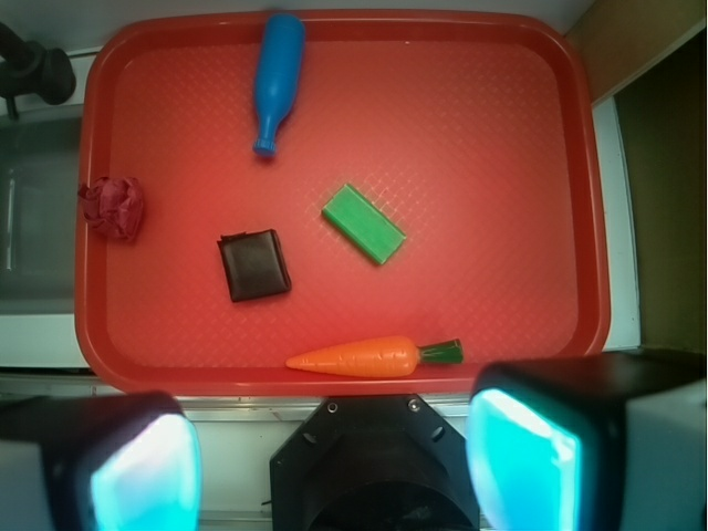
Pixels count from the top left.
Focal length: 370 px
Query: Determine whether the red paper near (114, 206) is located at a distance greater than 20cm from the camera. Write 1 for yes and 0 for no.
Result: 1
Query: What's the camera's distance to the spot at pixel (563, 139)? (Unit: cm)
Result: 28.9cm
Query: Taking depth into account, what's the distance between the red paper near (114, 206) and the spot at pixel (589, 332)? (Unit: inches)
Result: 14.4in
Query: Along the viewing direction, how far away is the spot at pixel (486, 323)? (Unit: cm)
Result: 27.6cm
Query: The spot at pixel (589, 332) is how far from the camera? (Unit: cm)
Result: 26.9cm
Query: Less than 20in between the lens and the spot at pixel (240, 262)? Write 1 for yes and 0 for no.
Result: 1
